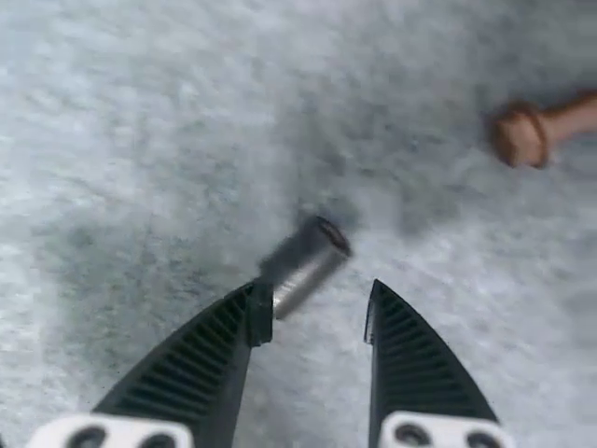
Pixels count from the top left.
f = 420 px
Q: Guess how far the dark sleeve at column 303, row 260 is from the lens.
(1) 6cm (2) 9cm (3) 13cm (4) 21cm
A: 3
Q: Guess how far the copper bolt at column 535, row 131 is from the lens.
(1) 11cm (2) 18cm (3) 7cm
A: 1
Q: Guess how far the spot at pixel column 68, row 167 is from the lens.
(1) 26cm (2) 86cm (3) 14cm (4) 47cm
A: 3
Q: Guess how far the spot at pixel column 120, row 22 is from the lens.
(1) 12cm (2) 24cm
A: 1
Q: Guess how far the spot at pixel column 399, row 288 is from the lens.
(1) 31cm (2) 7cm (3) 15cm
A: 3
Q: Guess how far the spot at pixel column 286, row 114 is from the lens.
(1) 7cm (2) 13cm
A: 2
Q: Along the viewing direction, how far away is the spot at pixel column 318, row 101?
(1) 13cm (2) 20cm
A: 1
